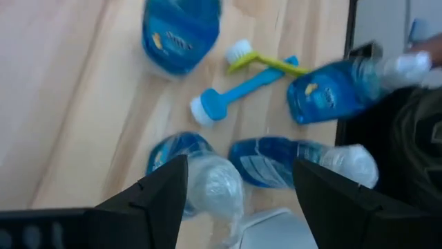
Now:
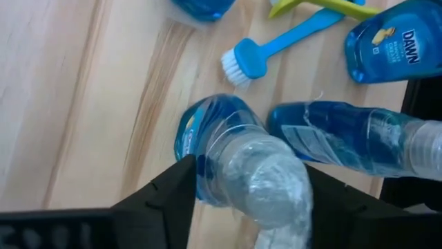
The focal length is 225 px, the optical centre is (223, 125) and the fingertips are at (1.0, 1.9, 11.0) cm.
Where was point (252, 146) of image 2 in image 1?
[207, 163]
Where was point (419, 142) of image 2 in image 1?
[326, 162]
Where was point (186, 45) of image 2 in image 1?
[161, 93]
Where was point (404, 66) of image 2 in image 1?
[327, 110]
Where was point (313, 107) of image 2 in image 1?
[262, 141]
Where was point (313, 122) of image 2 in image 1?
[262, 152]
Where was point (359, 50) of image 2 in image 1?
[297, 99]
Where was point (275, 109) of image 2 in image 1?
[234, 144]
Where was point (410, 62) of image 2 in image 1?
[330, 108]
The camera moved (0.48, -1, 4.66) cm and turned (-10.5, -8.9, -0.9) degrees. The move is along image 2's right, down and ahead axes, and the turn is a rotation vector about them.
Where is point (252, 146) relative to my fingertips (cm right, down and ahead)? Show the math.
Same point in image 1: (207, 163)
Lens distortion: small
Without the rotation = (207, 163) rotated by (10.5, 8.9, 0.9) degrees = (242, 121)
Shift in y = 121 − 146 = -25 px
Pixels from centre = 121 − 125 = -4 px
Depth = (focal length × move down − pixels from centre × move ahead) ÷ shift = (225 × (-1) − (-4) × 4.66) ÷ (-25) = (-225 − (-18.64)) ÷ (-25) = -206.36 ÷ (-25) = 8.3 cm
Right of the camera = (x − centre x) × depth ÷ focal length = (252 − 223) × 8.3 ÷ 225 = 1.1 cm
Down from the camera = (y − centre y) × depth ÷ focal length = (146 − 125) × 8.3 ÷ 225 = 0.8 cm
From the fingertips = (right, down, depth) − fingertips = (1.1, 0.8, 8.3) − (1.0, 1.9, 11.0) = (0.1, -1.1, -2.7) cm
Would closing now pinch that exact spot? no
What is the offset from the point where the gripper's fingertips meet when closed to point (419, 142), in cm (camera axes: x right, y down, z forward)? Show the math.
Same point in image 1: (326, 162)
Lens distortion: small
Without the rotation = (326, 162) rotated by (10.5, 8.9, 0.9) degrees = (370, 124)
Shift in x = 370 − 419 = -49 px
Pixels from centre = 370 − 223 = 147 px
Depth = (focal length × move right − pixels from centre × move ahead) ÷ shift = (225 × 0.48 − 147 × 4.66) ÷ (-49) = (108 − 685.02) ÷ (-49) = -577.02 ÷ (-49) = 11.8 cm
Right of the camera ≈ 10.5 cm
Down from the camera ≈ 0.9 cm
From the fingertips = (right, down, depth) − fingertips = (10.5, 0.9, 11.8) − (1.0, 1.9, 11.0) = (9.5, -1.0, 0.8) cm
Would closing now pinch that exact spot? no
